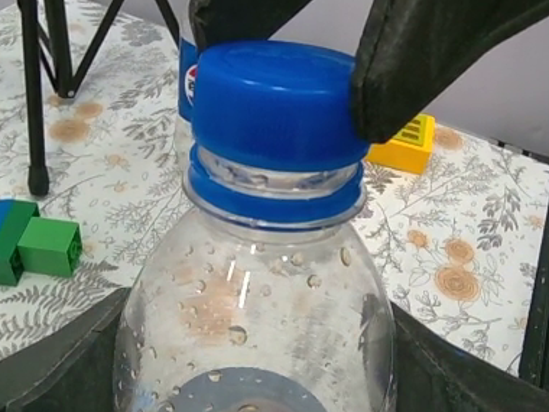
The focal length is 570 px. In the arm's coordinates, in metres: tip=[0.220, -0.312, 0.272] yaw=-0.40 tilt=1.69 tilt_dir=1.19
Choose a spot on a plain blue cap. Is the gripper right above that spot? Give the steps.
Plain blue cap: at (272, 104)
Where the gripper would land: below the image
Offset right in the image ≈ -0.005 m
Offset up in the image ≈ -0.026 m, after correcting for the viewing angle (in raw pixels, the point is above the landing spot)
Image right, in the arm's axes = (cos(yaw), sin(yaw)) = (cos(-0.40), sin(-0.40)) = (0.921, -0.389)
Image up, in the arm's axes = (-sin(yaw), cos(yaw)) = (0.389, 0.921)
Move = offset right × image right + offset up × image up = -0.005 × (0.921, -0.389) + (-0.026) × (0.389, 0.921) = (-0.015, -0.022) m
Goal = tip + move = (0.220, -0.312) + (-0.015, -0.022) = (0.205, -0.334) m
Distance to move = √((-0.015)² + (-0.022)²) = 0.027 m
Lined up (within 0.02 m)? 0.027 ≥ 0.02, so no
